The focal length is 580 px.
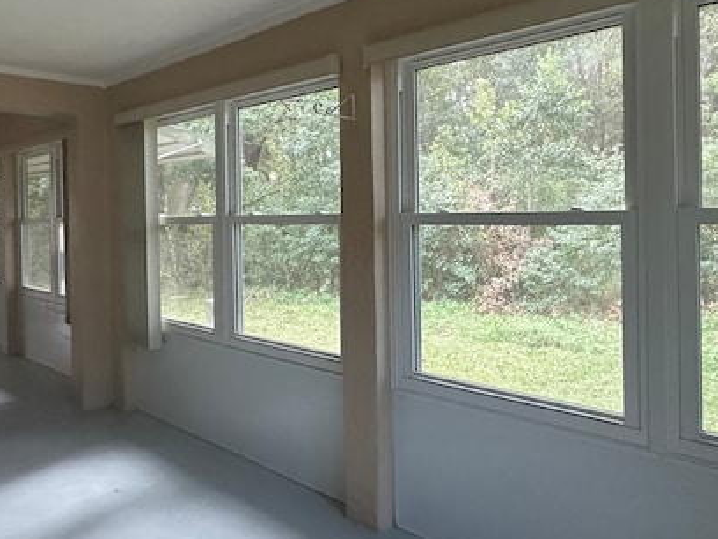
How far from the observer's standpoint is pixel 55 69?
154 inches

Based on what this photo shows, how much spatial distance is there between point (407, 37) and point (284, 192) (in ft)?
3.81

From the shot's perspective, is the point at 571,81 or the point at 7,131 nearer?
the point at 571,81

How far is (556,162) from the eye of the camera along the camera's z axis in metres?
2.23

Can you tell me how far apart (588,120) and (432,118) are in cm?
66

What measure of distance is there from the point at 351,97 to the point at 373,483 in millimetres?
1760

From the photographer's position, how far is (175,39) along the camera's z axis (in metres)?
3.36

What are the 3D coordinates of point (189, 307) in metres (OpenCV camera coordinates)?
(-1.17, 0.25, 3.93)

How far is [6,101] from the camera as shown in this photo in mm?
3824

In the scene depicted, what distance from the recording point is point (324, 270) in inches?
121

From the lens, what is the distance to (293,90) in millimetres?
3071

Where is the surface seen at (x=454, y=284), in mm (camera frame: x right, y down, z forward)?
(401, 56, 2562)

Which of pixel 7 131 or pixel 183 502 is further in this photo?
pixel 7 131

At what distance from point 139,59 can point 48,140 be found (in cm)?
182

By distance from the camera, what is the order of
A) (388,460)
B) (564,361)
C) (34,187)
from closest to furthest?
(564,361)
(388,460)
(34,187)

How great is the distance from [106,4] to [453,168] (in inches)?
74.5

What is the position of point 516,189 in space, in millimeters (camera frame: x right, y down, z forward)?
(610, -321, 2337)

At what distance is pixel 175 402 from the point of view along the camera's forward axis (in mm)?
4043

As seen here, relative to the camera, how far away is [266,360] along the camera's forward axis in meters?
3.36

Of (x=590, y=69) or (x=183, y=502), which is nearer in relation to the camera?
(x=590, y=69)

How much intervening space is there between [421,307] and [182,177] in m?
2.07

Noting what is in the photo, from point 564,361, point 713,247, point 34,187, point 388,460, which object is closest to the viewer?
point 713,247

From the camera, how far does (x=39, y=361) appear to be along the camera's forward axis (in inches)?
222
